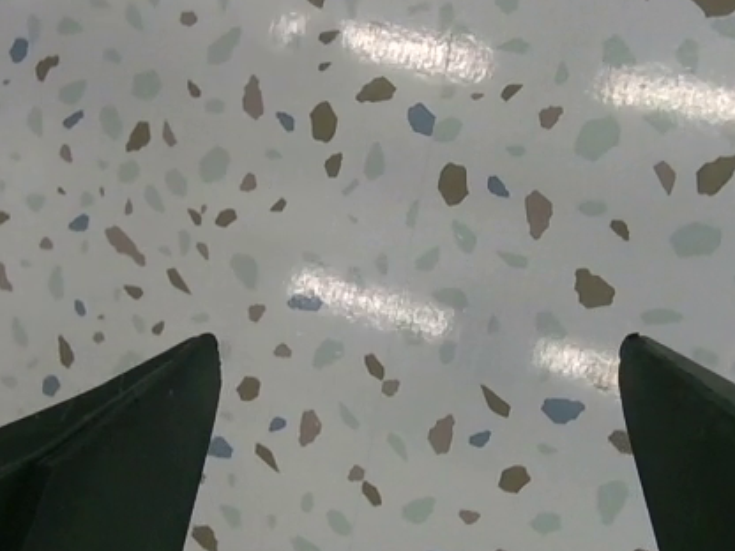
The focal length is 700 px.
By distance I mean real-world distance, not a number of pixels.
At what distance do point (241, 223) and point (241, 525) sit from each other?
0.17 metres

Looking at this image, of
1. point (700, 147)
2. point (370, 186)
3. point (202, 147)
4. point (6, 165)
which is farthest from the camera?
point (6, 165)

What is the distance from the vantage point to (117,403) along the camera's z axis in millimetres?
105

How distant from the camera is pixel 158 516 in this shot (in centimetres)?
11.9

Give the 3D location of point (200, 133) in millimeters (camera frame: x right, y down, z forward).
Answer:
(-85, -73, 365)

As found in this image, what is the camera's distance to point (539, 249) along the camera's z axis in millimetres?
301

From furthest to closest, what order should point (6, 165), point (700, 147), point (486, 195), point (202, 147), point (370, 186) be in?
point (6, 165) → point (202, 147) → point (370, 186) → point (486, 195) → point (700, 147)

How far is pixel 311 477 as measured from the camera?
367mm

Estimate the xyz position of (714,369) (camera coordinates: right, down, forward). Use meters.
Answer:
(0.145, 0.039, 0.278)

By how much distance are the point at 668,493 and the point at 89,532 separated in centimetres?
9.3

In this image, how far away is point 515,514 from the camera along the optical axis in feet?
1.06

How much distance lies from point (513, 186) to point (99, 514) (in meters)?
0.24

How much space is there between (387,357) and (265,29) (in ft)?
0.56

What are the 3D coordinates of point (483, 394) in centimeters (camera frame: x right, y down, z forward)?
(5.4, 5.6, 32.2)

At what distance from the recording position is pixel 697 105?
0.27 m

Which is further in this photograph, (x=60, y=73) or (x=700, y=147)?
(x=60, y=73)

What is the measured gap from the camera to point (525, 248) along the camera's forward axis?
304 mm

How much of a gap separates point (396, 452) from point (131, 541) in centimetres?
24.6

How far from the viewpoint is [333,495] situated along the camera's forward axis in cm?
36.3

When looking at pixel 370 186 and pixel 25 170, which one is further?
pixel 25 170

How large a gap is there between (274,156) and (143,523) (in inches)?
10.06

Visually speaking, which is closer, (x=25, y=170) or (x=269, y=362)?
(x=269, y=362)

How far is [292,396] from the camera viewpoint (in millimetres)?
364
